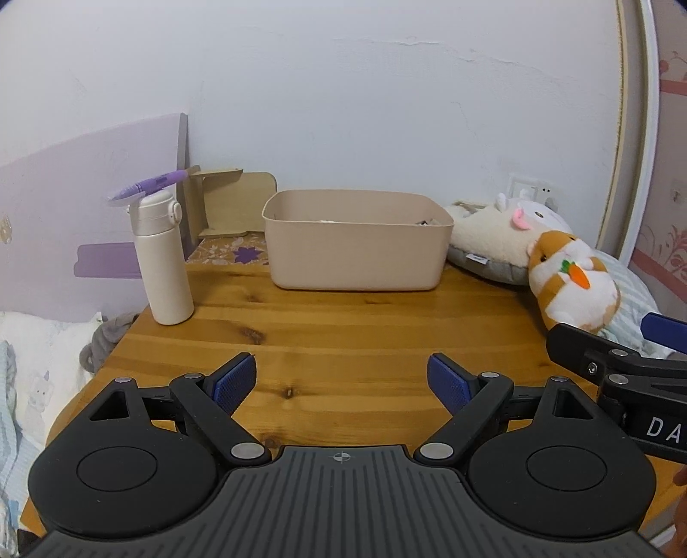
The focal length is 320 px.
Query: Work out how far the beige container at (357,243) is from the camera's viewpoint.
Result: 44.4 cm
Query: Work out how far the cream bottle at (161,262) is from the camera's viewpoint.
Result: 36.4 cm
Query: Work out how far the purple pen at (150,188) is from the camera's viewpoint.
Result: 33.6 cm
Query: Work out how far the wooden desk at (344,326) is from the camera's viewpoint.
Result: 43.0 cm
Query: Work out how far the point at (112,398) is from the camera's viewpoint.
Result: 7.4 cm
